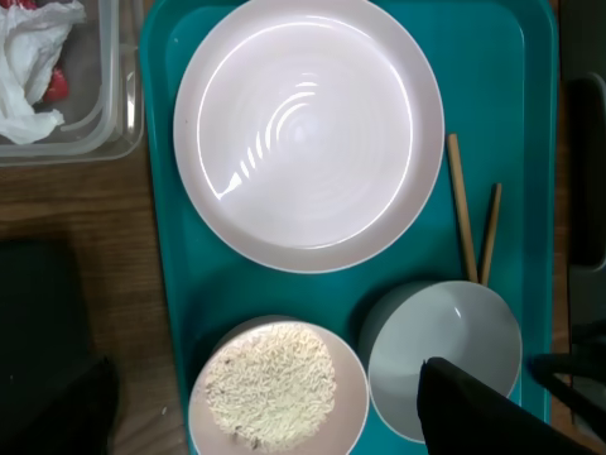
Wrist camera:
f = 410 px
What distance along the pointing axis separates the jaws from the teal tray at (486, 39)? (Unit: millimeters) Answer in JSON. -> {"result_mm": 272}
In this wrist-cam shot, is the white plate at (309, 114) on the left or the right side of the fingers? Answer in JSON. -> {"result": "right"}
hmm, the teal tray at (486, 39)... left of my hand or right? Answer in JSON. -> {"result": "right"}
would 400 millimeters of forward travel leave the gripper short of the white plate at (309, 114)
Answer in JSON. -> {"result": false}
